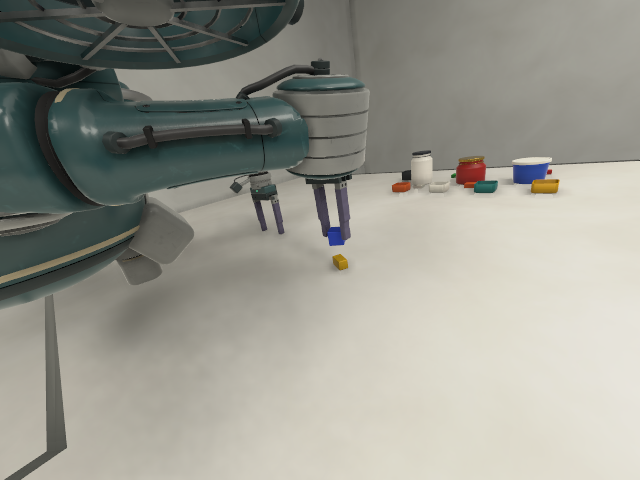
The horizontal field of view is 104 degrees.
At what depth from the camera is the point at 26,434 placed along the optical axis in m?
0.28

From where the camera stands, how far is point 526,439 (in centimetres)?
20.1

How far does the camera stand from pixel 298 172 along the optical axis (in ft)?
0.72

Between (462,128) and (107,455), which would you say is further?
(462,128)

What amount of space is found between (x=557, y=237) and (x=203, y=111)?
631mm

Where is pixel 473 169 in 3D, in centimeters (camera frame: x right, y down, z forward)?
(57.0, -26.2, 93.4)

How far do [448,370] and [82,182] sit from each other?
34.8cm

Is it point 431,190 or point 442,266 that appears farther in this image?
point 431,190

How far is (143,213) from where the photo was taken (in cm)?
34.1

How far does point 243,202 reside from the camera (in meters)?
1.41

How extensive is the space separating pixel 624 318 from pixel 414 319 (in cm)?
23.0

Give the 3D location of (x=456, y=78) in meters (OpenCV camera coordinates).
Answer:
(1.046, -1.238, 1.929)

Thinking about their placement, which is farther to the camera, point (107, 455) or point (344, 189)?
point (344, 189)

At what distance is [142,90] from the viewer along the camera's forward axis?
1.25m

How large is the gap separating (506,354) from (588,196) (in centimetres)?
67.6

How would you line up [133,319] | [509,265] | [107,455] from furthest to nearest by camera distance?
[133,319], [509,265], [107,455]

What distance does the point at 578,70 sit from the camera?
1524 millimetres

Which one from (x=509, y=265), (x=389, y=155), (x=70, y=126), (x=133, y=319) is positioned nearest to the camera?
(x=70, y=126)

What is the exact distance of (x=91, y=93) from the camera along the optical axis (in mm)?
156

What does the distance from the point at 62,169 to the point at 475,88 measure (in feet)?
7.96

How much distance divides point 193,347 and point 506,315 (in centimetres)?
42.9

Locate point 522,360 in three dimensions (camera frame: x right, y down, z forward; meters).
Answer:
(0.212, 0.126, 0.264)

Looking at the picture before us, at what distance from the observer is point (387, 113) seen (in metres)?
2.37
